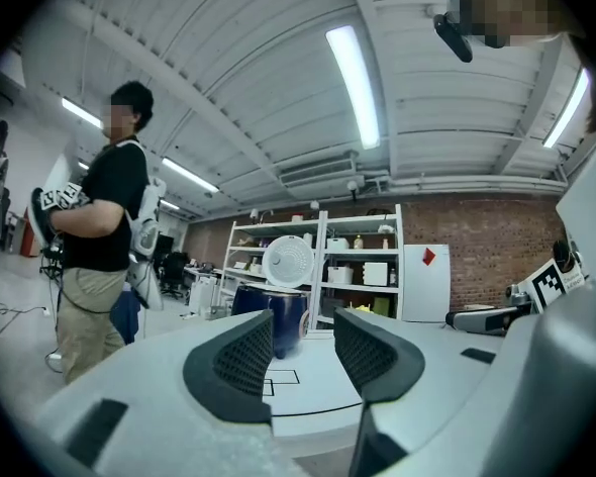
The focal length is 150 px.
[request] Pixel <187, 130>: less than 0.92 m from camera? Reply YES or NO.
[reply] NO
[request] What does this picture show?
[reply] A wrist or gripper camera looks past two dark gripper fingers at a dark blue pot-like appliance on a white table, with a person standing at left and white shelves by a brick wall behind.
[request] Work out how much farther pixel <277, 180> lies from the camera than pixel <299, 252> does. (Unit: m) Digits only.
[reply] 1.88
[request] How far is pixel <402, 184> from me, looking through this camera (m)? Digits only.
[reply] 1.88
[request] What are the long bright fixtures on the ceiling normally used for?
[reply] Lighting the room
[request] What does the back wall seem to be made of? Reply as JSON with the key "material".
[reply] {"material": "brick"}
[request] What's the z-distance of the cooker near <286, 316> from the camera (m)? Digits only.
[reply] 0.45
